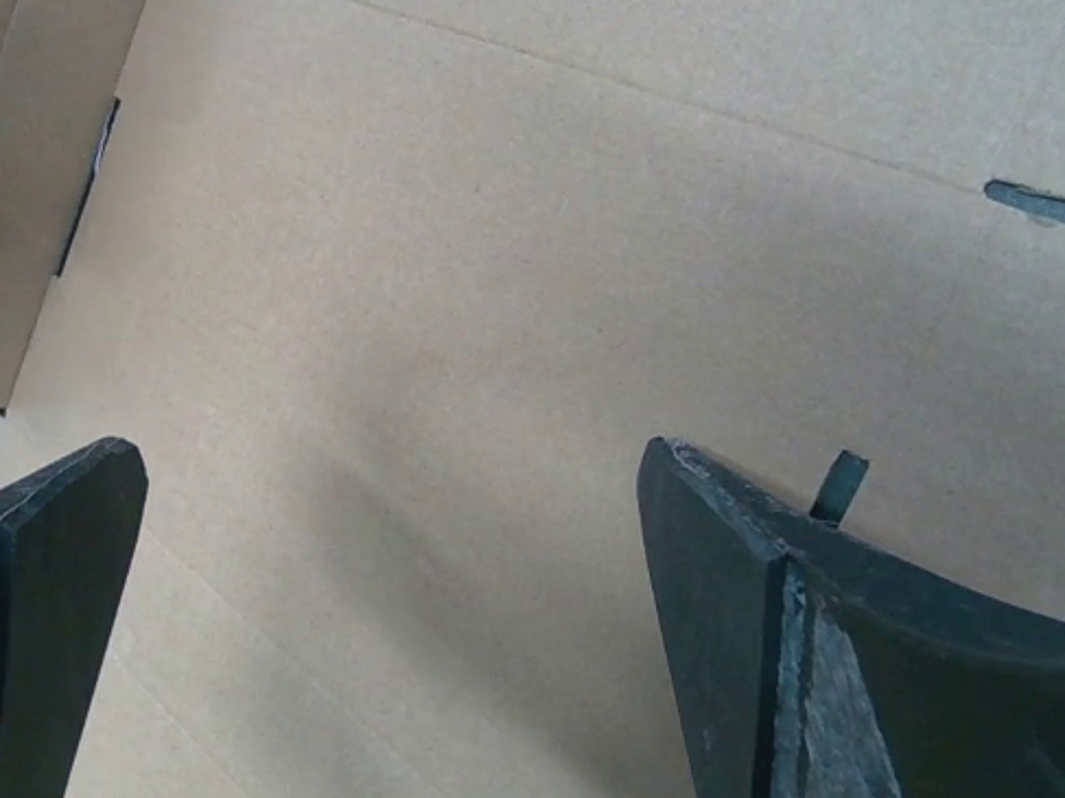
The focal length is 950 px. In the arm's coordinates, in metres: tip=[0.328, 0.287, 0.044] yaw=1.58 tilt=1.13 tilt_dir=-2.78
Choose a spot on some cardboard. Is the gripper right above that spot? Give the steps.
Cardboard: at (539, 206)
Going straight down, the gripper lands at: (484, 463)
Error right in the image ≈ 0.013 m
Error up in the image ≈ 0.046 m
Image right, in the arm's axes = (cos(yaw), sin(yaw)) = (cos(1.58), sin(1.58)) = (-0.009, 1.000)
Image up, in the arm's axes = (-sin(yaw), cos(yaw)) = (-1.000, -0.009)
Move = error right × image right + error up × image up = 0.013 × (-0.009, 1.000) + 0.046 × (-1.000, -0.009) = (-0.046, 0.013) m
Goal = tip + move = (0.328, 0.287) + (-0.046, 0.013) = (0.282, 0.300) m
Distance to move = √((-0.046)² + 0.013²) = 0.048 m
Lined up (within 0.02 m)? 0.048 ≥ 0.02, so no
